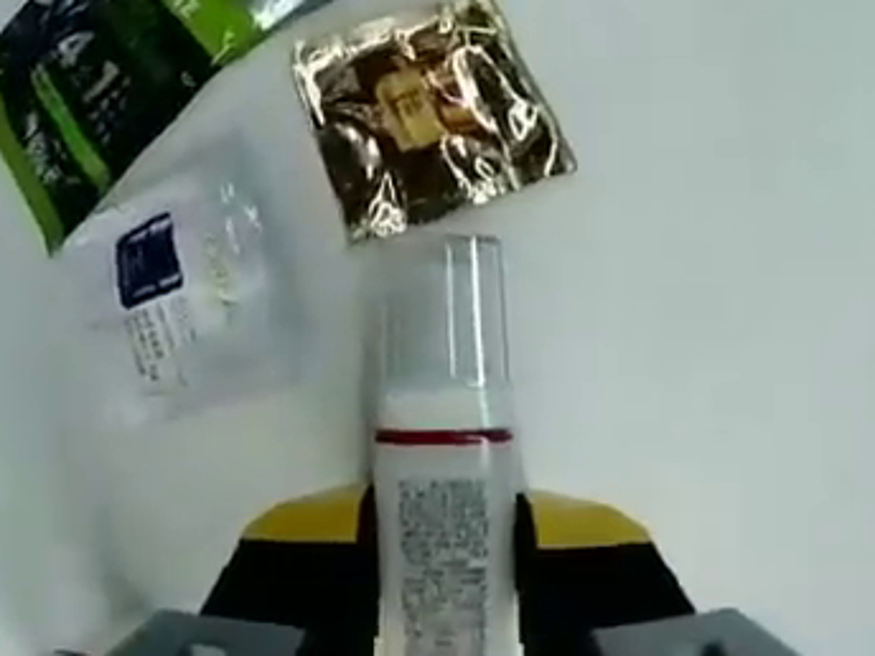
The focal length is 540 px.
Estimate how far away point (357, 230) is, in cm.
13.5
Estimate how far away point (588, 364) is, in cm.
13.0
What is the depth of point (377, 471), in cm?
10.0
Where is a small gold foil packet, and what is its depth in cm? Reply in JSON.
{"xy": [431, 113], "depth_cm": 14.1}
